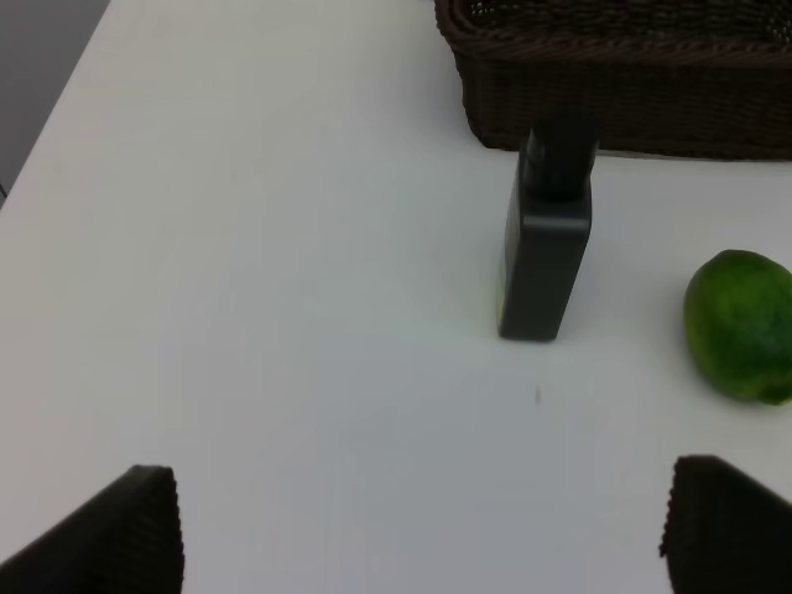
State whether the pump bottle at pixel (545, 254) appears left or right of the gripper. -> right
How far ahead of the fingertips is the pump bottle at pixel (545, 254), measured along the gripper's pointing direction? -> 9.4 in
